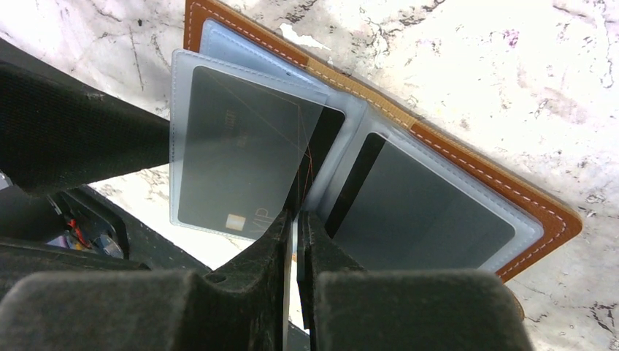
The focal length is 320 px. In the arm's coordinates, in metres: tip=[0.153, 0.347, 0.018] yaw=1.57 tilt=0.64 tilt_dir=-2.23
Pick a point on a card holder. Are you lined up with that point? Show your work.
Card holder: at (531, 223)
Spot straight below the gripper: (304, 209)
Offset right in the picture ≈ 0.086 m
Offset up in the picture ≈ 0.032 m (measured parallel to the ground, though from here the point appears below the landing spot)
Picture right, in the arm's axes = (cos(yaw), sin(yaw)) = (cos(1.57), sin(1.57)) = (0.001, 1.000)
Picture up, in the arm's axes = (-sin(yaw), cos(yaw)) = (-1.000, 0.001)
Move = offset right × picture right + offset up × picture up = 0.086 × (0.001, 1.000) + 0.032 × (-1.000, 0.001) = (-0.032, 0.086) m
Goal = tip + move = (0.153, 0.347) + (-0.032, 0.086) = (0.121, 0.433) m
Distance to move = √((-0.032)² + 0.086²) = 0.092 m
Lined up (within 0.02 m)? 0.092 ≥ 0.02, so no
